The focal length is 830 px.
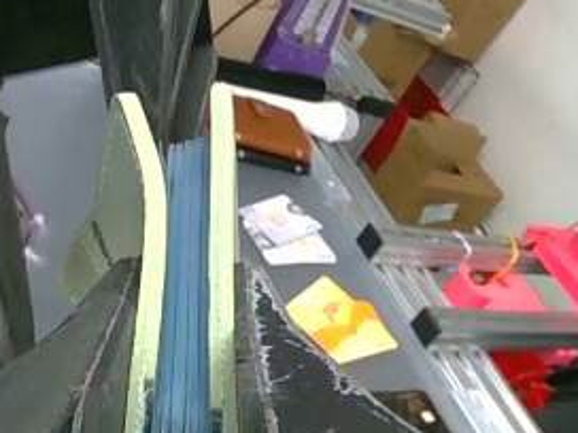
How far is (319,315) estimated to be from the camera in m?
0.738

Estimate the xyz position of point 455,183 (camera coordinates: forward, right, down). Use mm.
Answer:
(2841, 560, -116)

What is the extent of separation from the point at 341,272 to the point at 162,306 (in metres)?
0.694

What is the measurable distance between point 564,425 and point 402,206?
6.407ft

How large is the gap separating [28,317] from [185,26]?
72mm

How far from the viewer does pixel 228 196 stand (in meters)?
0.127

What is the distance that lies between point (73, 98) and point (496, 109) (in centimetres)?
243.0

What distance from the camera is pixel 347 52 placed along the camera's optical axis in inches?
48.89

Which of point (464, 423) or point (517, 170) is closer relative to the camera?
point (464, 423)

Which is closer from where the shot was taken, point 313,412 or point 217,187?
point 313,412

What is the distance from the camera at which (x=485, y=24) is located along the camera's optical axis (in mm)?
2973

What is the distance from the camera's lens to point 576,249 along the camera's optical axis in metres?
0.996

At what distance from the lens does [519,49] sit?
2956mm

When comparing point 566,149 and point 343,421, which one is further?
point 566,149

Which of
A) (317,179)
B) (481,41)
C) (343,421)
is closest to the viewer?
(343,421)

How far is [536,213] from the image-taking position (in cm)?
286.5

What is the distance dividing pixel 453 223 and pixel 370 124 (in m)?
1.815

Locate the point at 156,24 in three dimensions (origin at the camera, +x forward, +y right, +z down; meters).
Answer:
(0.156, -0.026, -0.037)

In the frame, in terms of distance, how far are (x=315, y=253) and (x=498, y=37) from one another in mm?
2435

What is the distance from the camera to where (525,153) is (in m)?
2.908

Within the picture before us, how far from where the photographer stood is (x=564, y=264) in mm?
993

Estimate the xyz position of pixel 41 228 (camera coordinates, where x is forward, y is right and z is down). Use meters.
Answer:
(0.630, -0.191, 0.009)

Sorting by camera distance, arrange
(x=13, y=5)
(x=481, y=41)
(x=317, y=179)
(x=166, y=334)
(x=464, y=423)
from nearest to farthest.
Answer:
(x=166, y=334) → (x=13, y=5) → (x=464, y=423) → (x=317, y=179) → (x=481, y=41)
